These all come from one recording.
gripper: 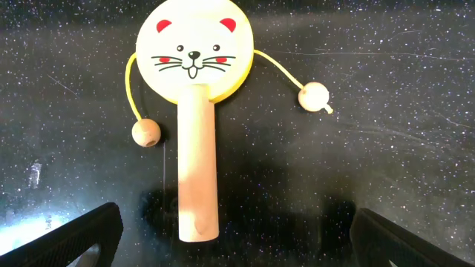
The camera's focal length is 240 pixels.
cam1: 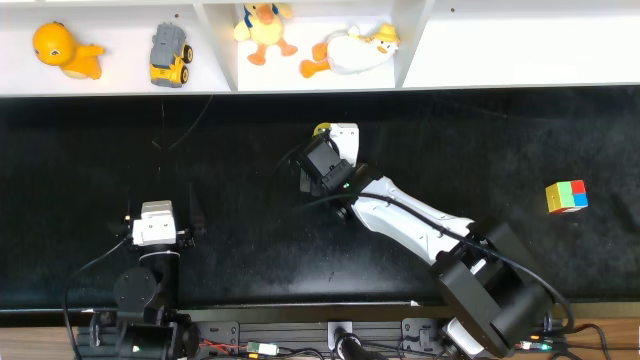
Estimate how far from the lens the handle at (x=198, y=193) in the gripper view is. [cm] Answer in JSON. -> {"result_cm": 8.6}
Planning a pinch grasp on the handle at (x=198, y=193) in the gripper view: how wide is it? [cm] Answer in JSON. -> {"result_cm": 1.3}
